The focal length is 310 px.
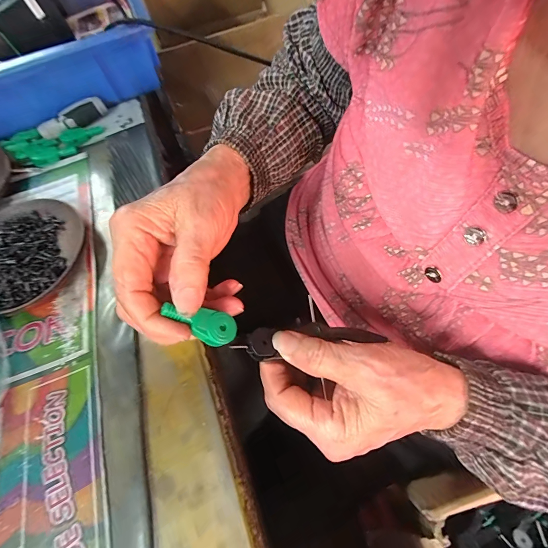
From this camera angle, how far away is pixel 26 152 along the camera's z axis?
353 mm

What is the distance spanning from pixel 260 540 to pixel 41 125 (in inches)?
17.98

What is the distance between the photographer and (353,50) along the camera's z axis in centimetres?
21.5

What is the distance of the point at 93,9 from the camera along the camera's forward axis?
0.502m

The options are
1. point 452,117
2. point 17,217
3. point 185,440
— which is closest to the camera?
point 452,117

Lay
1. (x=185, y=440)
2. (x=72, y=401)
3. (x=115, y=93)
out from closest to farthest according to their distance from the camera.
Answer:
1. (x=185, y=440)
2. (x=72, y=401)
3. (x=115, y=93)

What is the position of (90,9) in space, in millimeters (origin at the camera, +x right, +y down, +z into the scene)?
(-294, -423, 500)

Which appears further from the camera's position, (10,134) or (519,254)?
(10,134)

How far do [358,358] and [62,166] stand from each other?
1.218ft

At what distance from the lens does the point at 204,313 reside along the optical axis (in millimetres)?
185

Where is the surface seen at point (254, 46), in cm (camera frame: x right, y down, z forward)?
(-3.4, -40.9, 56.3)

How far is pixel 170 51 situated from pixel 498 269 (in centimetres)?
59.9

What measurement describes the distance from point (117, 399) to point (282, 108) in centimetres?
26.4

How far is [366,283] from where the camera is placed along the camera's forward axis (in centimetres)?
28.6

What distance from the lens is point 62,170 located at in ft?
1.134

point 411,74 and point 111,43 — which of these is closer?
point 411,74

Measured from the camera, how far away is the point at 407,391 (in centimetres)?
16.9

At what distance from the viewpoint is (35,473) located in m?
0.206

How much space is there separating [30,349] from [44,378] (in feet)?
0.102

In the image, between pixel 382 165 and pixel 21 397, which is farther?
pixel 21 397

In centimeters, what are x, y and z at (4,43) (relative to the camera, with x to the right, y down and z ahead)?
(-37.9, -32.4, 44.0)

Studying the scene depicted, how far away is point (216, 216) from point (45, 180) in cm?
27.3

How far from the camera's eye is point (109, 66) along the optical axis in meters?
0.340
